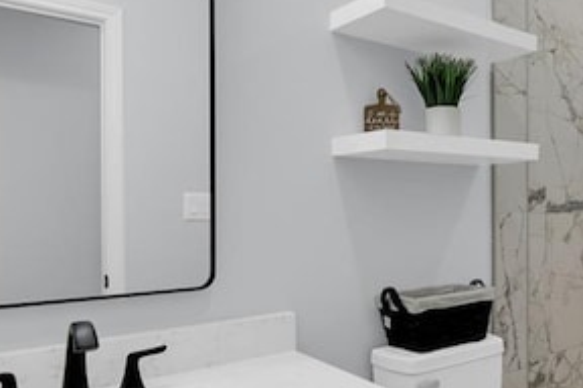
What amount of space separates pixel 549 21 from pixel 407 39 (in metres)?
0.87

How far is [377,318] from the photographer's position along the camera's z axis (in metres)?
1.73

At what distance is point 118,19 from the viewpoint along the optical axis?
140cm

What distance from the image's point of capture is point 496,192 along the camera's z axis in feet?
6.56

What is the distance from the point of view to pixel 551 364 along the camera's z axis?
85.2 inches

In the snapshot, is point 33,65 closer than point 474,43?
Yes

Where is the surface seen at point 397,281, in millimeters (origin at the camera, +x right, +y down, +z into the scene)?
(339, 273, 1779)

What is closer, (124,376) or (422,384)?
(124,376)

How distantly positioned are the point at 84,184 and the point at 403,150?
76 centimetres

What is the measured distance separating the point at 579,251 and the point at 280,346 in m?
1.46

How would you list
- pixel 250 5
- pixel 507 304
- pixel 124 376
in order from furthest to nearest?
pixel 507 304, pixel 250 5, pixel 124 376

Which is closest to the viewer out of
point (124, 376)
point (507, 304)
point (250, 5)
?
point (124, 376)

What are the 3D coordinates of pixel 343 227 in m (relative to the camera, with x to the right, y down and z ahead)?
(0.16, 0.10, 1.67)

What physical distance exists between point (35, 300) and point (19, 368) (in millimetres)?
133

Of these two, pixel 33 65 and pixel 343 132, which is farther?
pixel 343 132

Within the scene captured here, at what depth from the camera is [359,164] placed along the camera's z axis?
1.71 metres

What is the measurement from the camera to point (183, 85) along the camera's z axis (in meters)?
1.44

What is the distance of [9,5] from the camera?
130 centimetres

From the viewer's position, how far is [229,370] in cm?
142

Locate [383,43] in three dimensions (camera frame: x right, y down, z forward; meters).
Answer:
(0.29, -0.46, 1.76)

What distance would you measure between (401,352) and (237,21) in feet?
3.25

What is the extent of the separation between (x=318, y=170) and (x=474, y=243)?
685 mm

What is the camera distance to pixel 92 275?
1365 millimetres
